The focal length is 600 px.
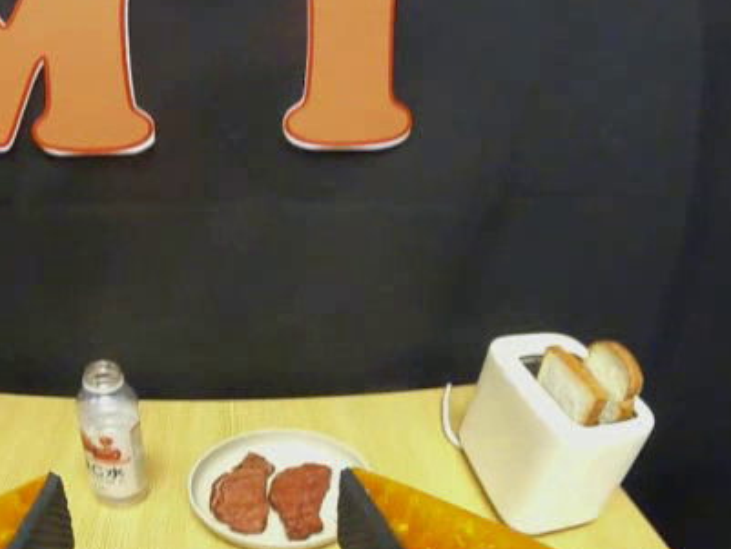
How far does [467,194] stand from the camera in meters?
0.761

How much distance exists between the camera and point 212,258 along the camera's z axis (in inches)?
28.53

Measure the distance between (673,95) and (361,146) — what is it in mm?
510

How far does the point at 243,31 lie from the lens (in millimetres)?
617

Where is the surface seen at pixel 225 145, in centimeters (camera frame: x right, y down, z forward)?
(-16.4, -17.5, 66.8)

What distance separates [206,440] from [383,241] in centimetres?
36.4

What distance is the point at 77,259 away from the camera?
0.687 m

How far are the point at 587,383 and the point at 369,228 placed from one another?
0.357 m

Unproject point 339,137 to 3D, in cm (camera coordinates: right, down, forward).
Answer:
(-2.7, -18.6, 69.5)

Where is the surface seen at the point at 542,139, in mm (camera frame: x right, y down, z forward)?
(248, -195, 753)

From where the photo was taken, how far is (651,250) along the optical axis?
2.831 ft

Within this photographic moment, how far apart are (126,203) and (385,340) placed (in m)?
0.411

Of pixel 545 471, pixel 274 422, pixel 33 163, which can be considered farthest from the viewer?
pixel 274 422

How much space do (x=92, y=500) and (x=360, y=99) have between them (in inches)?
24.19

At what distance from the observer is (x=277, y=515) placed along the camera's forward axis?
0.575 meters

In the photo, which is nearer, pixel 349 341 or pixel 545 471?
pixel 545 471

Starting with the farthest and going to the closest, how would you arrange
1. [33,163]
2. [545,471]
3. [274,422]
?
1. [274,422]
2. [33,163]
3. [545,471]

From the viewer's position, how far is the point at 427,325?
2.723ft

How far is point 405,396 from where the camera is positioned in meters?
0.824

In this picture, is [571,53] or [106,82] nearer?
[106,82]

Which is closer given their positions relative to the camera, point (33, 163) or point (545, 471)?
point (545, 471)

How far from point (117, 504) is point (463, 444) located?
16.20 inches

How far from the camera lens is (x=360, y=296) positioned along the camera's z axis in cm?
79.0
